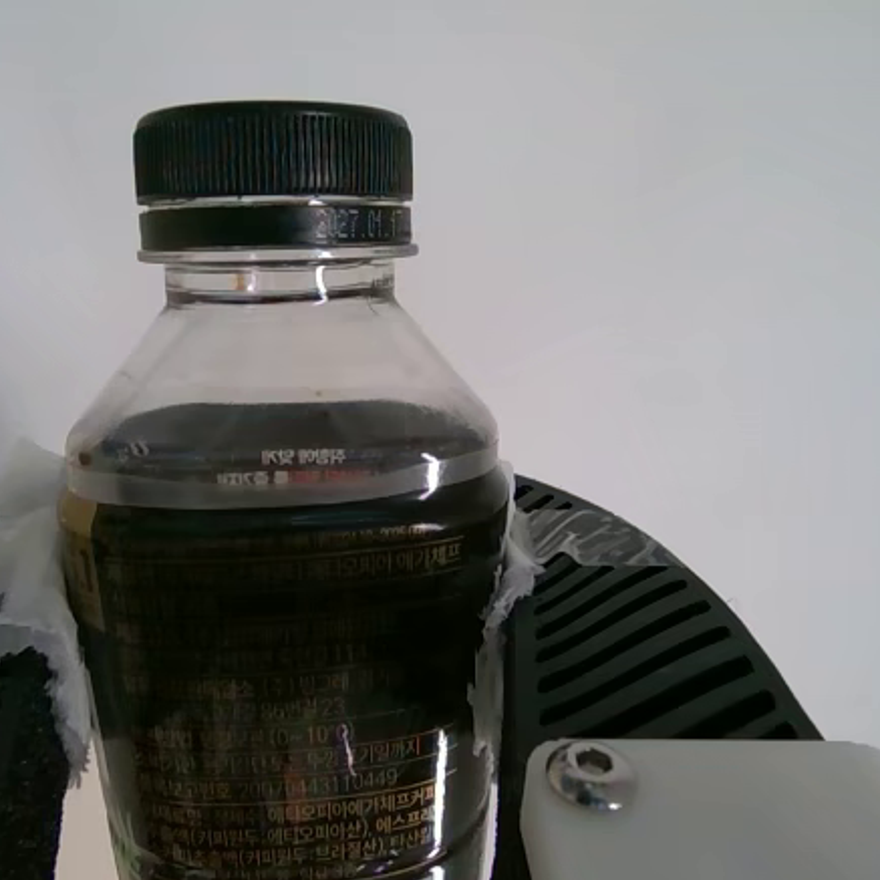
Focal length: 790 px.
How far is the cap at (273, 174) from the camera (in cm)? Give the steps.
Real size ≈ 1.6 cm
Endpoints: (271, 100), (275, 245)
Size in the image = √((275 - 271)² + (245 - 100)²) = 145 px
Depth = focal length × real size / size in the image = 790 × 1.6 / 145 = 8.7 cm
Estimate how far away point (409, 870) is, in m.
0.10
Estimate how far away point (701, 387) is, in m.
0.59
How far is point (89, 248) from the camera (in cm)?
53.4
